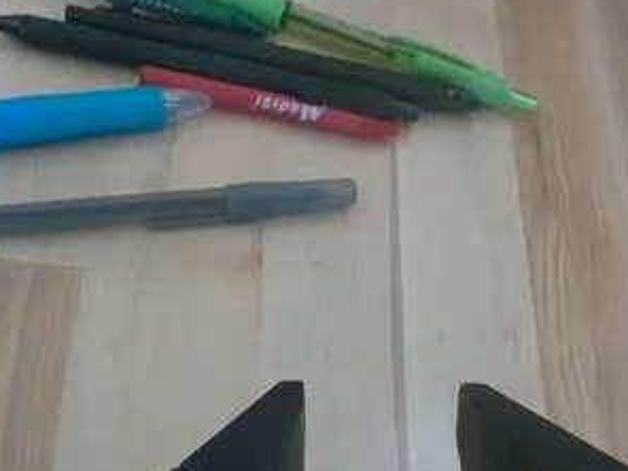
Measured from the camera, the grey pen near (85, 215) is 8 inches away.
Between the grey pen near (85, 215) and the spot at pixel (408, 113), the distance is 4 inches.
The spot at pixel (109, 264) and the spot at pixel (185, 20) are 4 inches apart.
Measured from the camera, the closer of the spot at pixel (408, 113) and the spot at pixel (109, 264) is the spot at pixel (109, 264).
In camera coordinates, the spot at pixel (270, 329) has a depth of 8 inches.
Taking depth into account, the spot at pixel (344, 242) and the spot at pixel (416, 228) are 1 inch apart.
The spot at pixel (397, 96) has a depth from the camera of 10 inches.
